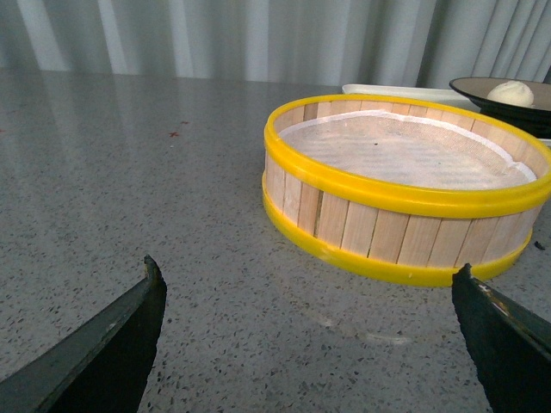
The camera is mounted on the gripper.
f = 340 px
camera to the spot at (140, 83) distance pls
683 millimetres.
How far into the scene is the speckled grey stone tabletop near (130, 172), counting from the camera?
337 millimetres.
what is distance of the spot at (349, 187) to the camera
198 millimetres.
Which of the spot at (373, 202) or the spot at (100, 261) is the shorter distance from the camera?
The spot at (373, 202).
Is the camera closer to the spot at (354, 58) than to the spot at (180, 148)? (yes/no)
No.
